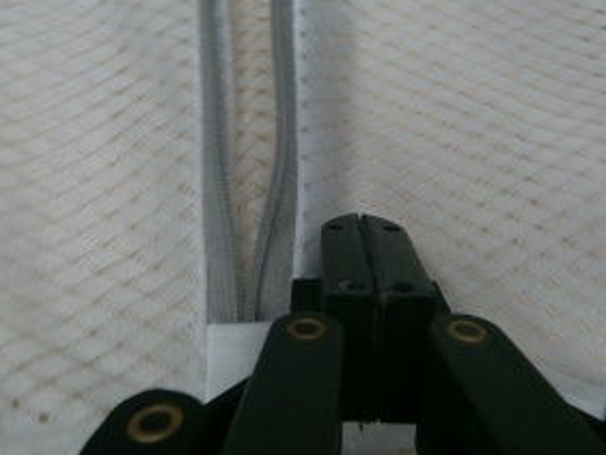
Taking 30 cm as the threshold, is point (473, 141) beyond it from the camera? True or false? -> false
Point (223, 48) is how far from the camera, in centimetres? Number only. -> 14.6
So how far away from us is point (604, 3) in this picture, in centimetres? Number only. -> 16.0
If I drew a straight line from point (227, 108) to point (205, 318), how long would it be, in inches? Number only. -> 2.7
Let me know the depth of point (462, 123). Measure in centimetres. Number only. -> 14.4
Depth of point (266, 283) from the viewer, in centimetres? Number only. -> 11.4
